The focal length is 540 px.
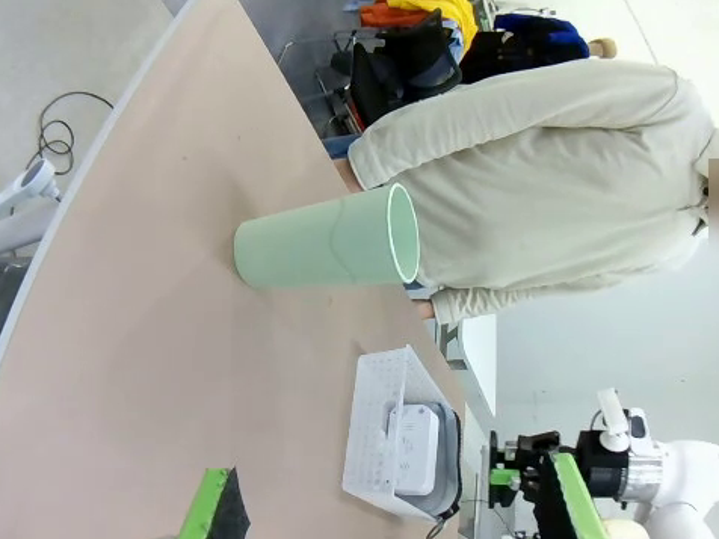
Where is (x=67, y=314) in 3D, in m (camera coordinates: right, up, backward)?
(-0.190, -0.026, -0.320)

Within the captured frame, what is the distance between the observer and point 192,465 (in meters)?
0.41

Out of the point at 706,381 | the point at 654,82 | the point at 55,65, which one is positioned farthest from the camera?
the point at 706,381

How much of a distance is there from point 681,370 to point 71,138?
131.49 inches

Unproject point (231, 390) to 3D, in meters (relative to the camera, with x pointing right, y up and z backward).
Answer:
(-0.116, -0.108, -0.475)

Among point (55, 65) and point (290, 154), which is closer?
point (290, 154)

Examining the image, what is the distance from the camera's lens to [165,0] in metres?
1.83

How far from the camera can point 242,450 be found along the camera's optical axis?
47.5cm

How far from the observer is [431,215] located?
0.93 metres

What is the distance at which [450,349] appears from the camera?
5.467 feet

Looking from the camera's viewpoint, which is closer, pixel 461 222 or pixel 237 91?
pixel 237 91

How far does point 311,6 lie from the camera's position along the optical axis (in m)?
3.04

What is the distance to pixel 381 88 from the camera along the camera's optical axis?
2.64 metres

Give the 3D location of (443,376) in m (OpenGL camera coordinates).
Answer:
(0.187, -0.237, -1.185)

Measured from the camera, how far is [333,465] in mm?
641

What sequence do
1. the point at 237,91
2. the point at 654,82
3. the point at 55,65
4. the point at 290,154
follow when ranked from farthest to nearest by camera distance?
the point at 55,65
the point at 654,82
the point at 290,154
the point at 237,91

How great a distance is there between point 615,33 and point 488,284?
14.657 feet

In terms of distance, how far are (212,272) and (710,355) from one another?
316.6 cm

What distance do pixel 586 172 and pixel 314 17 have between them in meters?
2.72

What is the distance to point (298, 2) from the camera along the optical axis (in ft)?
9.44

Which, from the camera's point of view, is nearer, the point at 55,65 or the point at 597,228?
the point at 597,228

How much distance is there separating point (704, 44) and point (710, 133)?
4095 millimetres

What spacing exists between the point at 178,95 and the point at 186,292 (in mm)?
174
